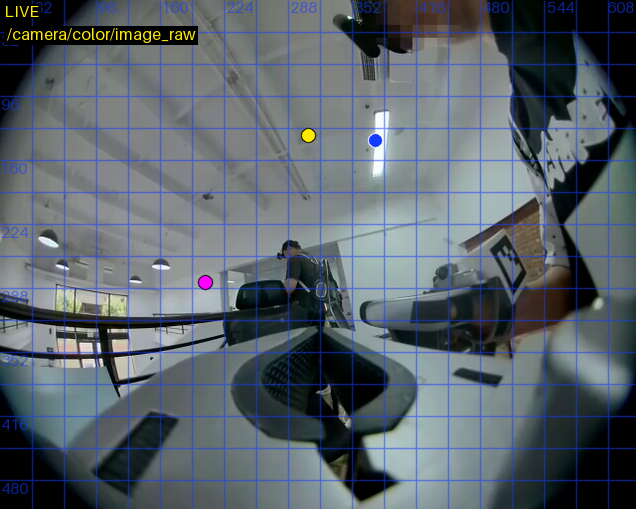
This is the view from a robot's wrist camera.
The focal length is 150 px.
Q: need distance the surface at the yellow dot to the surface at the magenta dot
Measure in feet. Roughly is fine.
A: 16
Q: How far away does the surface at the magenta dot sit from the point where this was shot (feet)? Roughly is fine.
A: 13
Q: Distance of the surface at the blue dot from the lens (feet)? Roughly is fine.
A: 6
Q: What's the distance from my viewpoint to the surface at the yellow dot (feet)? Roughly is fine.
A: 7
